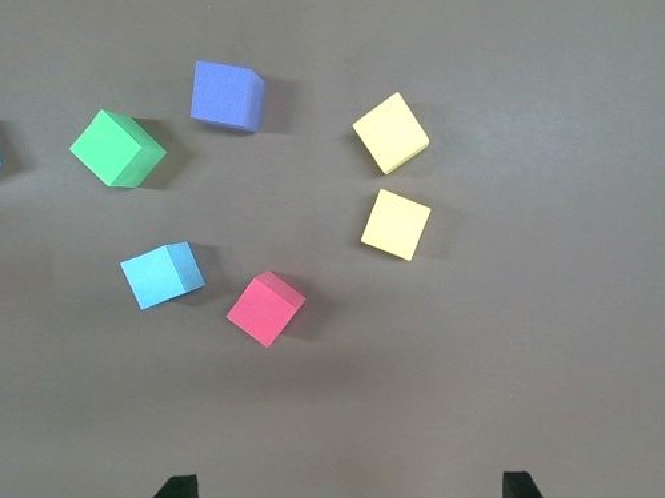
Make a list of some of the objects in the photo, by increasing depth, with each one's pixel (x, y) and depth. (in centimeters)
yellow cube: [389, 132]; 55.5 cm
light purple cube: [227, 95]; 55.6 cm
green cube: [113, 145]; 56.7 cm
yellow cube: [396, 224]; 57.2 cm
light blue cube: [167, 272]; 58.8 cm
pink cube: [265, 306]; 59.3 cm

